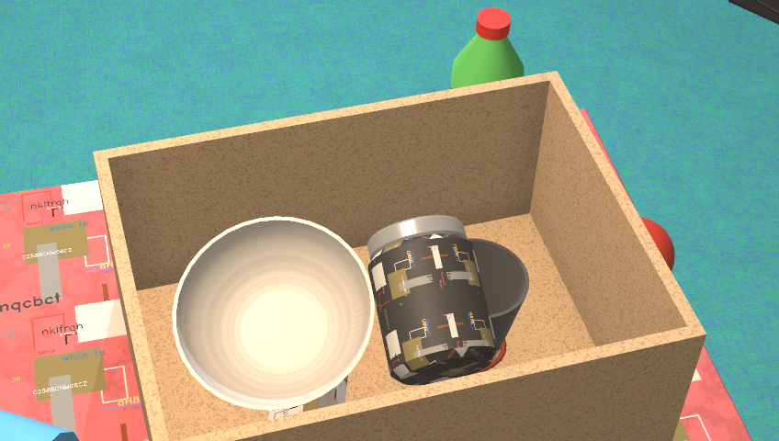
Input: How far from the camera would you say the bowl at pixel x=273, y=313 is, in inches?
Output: That's 42.3 inches.
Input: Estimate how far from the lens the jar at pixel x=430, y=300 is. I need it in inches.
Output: Around 38.5 inches.
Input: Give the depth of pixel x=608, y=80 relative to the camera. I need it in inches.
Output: The depth is 99.5 inches.
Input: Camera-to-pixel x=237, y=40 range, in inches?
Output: Pixel x=237, y=40 sits about 101.4 inches away.
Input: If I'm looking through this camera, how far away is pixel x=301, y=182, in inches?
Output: Looks like 46.0 inches.
